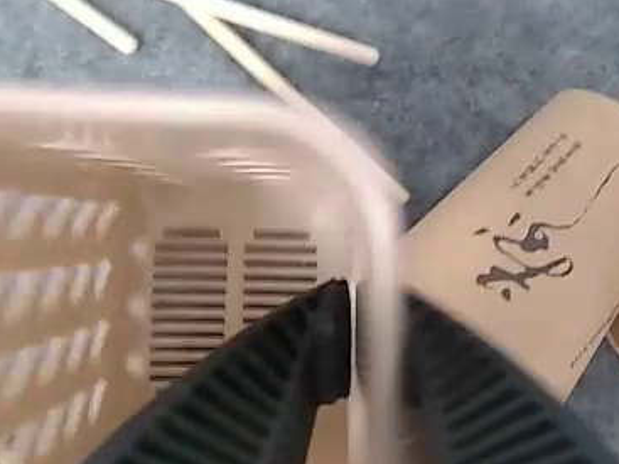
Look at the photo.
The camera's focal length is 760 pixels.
Q: What's the depth to the spot at pixel (123,64)?
A: 28.9 cm.
Q: Is the spot at pixel (169,287) nearer to the camera than the spot at pixel (184,410), or the other way round?
A: The spot at pixel (184,410).
Q: How far does the spot at pixel (344,49) lie from the point of view of this shot?
A: 28.2 cm.
Q: How far from the camera would you say the spot at pixel (236,417) is?
A: 10.0 cm.
Q: I'd like the distance from the camera to the spot at pixel (269,343).
A: 11.5 cm.
Q: The spot at pixel (169,287) is how far from the spot at pixel (269,343)?
A: 14.2 cm.
